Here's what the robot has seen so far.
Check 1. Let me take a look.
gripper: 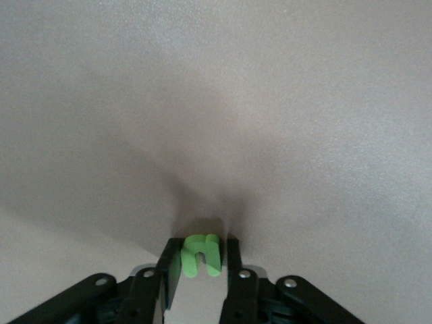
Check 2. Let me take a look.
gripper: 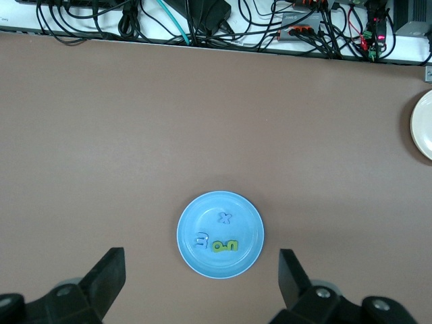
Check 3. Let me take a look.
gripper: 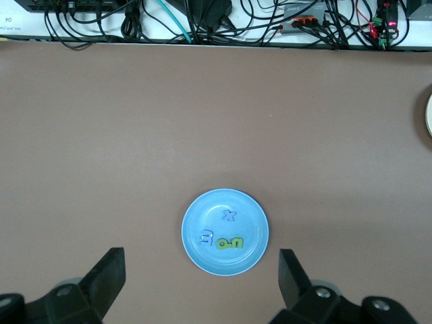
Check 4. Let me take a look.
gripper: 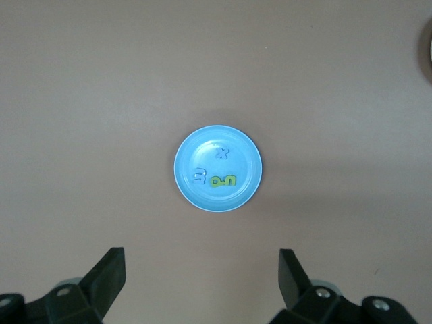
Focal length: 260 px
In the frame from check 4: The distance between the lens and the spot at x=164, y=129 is 0.614m.
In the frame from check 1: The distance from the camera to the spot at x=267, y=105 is 0.133m.
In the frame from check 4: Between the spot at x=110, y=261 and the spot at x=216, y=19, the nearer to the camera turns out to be the spot at x=110, y=261.
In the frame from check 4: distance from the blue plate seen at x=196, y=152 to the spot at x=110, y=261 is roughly 0.487m
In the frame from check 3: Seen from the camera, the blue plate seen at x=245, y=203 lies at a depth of 0.615m.
